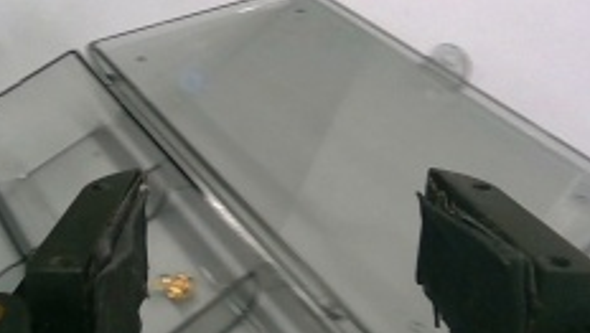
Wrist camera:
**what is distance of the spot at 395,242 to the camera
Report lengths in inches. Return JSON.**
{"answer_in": 8.0}

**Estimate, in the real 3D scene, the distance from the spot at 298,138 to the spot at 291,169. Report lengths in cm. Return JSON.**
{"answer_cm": 1.6}

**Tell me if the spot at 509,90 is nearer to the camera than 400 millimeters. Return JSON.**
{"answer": true}

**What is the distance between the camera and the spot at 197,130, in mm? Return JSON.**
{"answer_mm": 245}

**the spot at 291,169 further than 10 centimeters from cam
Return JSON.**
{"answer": true}

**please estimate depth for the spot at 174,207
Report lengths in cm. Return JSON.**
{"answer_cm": 21.9}

